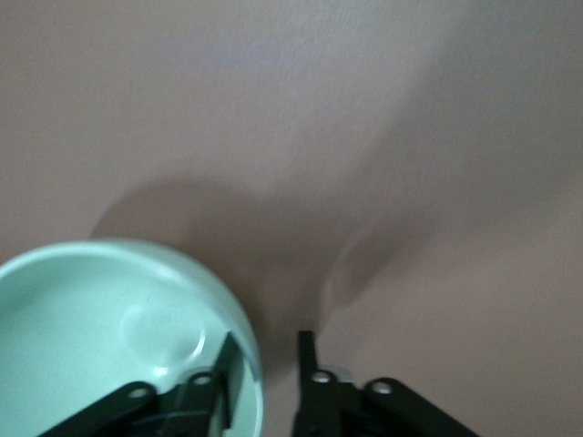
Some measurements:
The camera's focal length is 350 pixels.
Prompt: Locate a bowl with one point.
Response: (101,328)

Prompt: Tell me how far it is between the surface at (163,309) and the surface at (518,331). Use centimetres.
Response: 18.9

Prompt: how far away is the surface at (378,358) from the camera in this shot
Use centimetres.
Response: 19.6

